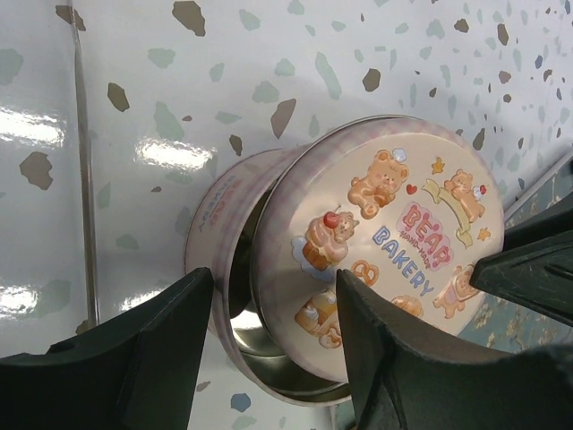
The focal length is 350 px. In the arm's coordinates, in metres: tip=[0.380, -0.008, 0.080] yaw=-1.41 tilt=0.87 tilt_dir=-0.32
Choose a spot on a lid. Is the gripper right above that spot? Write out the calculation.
Lid: at (392, 202)
Going straight down, the gripper lands at: (272, 275)
Gap right in the image: about 0.049 m
Gap up in the image: about 0.032 m
Image right, in the arm's axes = (cos(yaw), sin(yaw)) = (cos(-1.41), sin(-1.41)) = (0.160, -0.987)
Image up, in the arm's axes = (-sin(yaw), cos(yaw)) = (0.987, 0.160)
Move = gap right * image right + gap up * image up = 0.049 * (0.160, -0.987) + 0.032 * (0.987, 0.160) = (0.039, -0.043) m
Goal = tip + move = (0.380, -0.008) + (0.039, -0.043) = (0.419, -0.051) m
Length of the move = sqrt(0.039^2 + (-0.043)^2) = 0.058 m
Lined up (within 0.02 m)? 0.058 >= 0.02, so no
